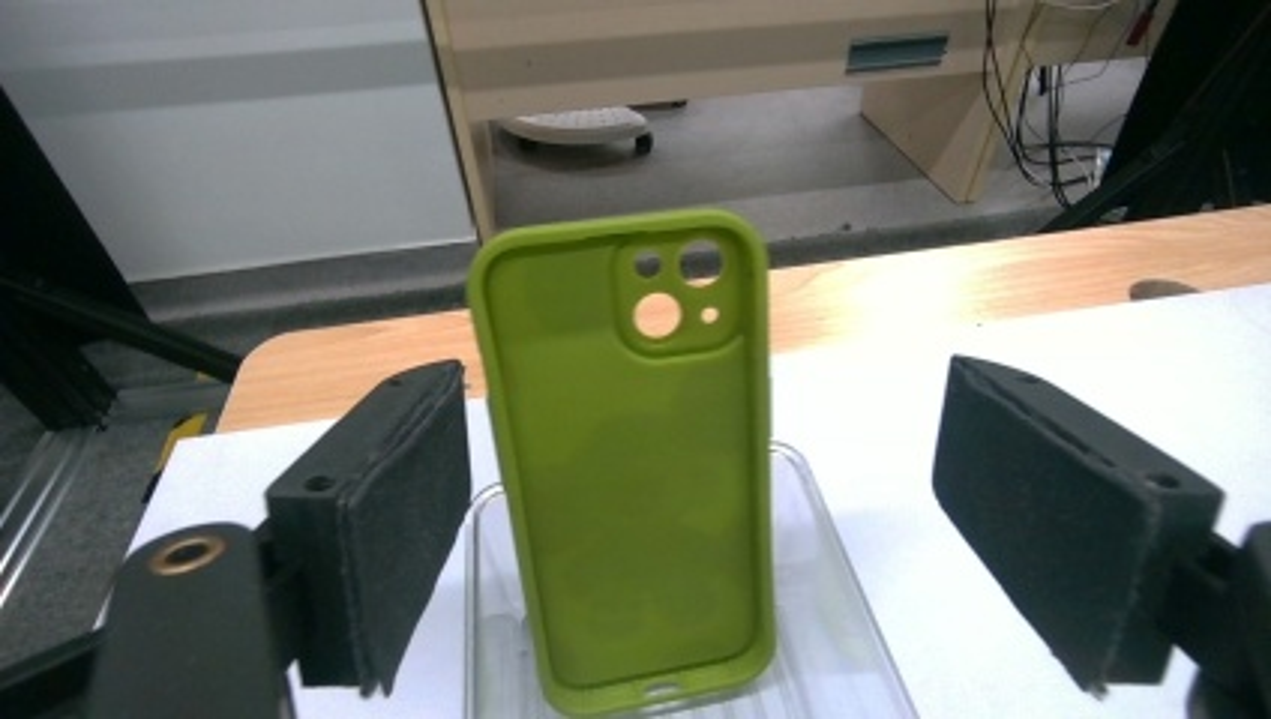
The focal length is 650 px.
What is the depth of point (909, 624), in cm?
23.3
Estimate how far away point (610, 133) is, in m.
1.776
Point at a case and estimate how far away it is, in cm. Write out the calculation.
Pixel: (636, 465)
Edges: (503, 478), (768, 449)
Size in pixels = √((768 − 503)² + (478 − 449)²) = 267 px
Physical size ≈ 7.6 cm
Distance = focal length × physical size ÷ size in pixels = 650 × 7.6 ÷ 267 = 18.5 cm
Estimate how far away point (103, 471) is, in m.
1.127
